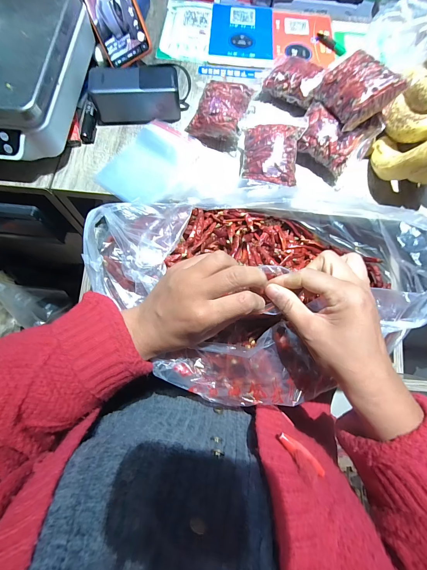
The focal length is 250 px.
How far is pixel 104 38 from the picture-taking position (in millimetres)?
405

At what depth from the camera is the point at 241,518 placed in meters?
0.176

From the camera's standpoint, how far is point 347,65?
0.338 metres

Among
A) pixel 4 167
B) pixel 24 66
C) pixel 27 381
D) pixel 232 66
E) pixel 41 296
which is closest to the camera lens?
pixel 27 381

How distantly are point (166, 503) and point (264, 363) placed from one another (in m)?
0.173

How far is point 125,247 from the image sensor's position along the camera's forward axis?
0.949 ft

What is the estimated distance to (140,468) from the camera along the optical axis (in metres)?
0.185

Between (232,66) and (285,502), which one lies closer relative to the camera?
(285,502)

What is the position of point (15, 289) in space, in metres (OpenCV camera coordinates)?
(-0.505, 0.011, 0.643)

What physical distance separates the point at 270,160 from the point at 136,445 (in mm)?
354

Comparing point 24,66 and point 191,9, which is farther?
point 191,9

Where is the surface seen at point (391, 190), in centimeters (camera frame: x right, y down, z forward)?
(27.6, -14.7, 39.0)

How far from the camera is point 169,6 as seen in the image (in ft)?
1.619

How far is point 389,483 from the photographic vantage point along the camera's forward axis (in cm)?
21.7

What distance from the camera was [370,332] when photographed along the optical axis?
21.1 centimetres

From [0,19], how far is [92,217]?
312mm

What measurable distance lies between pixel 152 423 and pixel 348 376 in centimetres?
18.1

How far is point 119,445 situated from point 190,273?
0.151 m

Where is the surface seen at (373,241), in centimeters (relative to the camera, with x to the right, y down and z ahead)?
(22.0, -5.9, 34.7)

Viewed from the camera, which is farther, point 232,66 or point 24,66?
point 232,66

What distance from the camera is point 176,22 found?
48.0 cm

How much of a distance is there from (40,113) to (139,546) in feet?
1.398

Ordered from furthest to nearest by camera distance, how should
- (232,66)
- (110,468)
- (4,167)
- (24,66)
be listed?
(232,66), (4,167), (24,66), (110,468)
